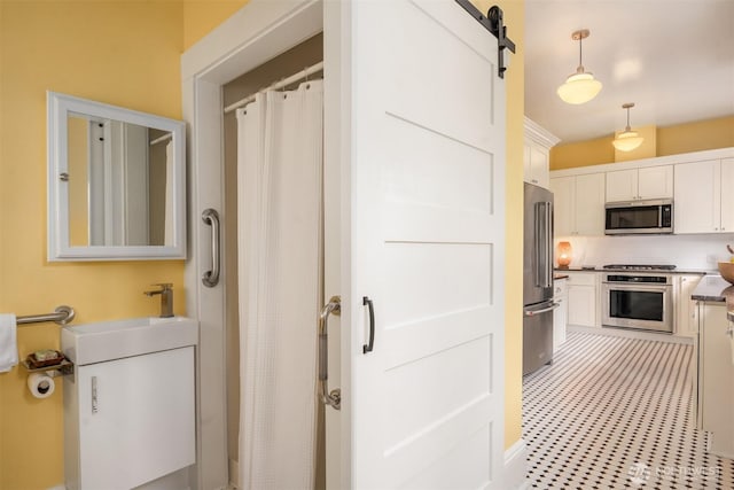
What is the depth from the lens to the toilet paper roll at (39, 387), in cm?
154.3
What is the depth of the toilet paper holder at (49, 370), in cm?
155.8
